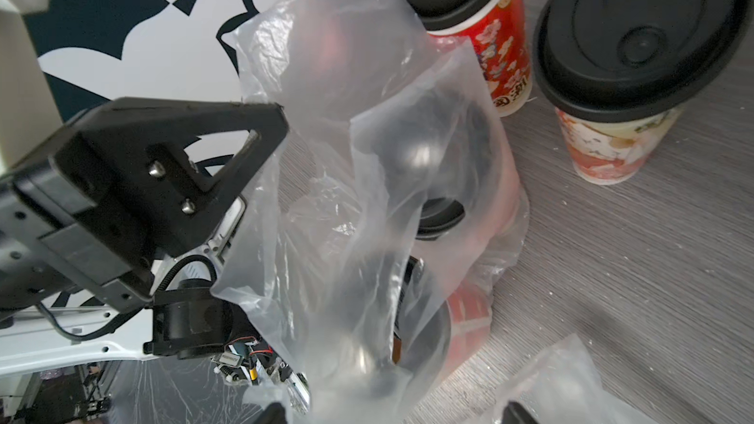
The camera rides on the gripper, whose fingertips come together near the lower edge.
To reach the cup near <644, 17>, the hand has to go right.
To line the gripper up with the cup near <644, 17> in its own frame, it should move 108 millimetres to the right and 104 millimetres up.
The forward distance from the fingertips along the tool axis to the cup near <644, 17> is 106 millimetres.
